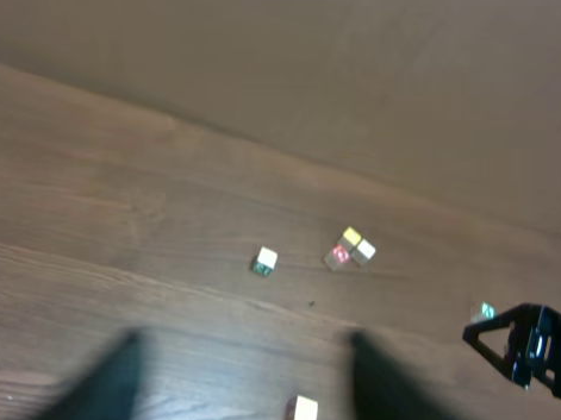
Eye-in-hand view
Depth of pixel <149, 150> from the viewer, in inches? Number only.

28.1

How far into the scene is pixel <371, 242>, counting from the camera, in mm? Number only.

798

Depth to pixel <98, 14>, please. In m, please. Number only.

0.659

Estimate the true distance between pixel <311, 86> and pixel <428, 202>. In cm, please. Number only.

41.5

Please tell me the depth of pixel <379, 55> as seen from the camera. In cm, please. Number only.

70.7

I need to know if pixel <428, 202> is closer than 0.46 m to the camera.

No.

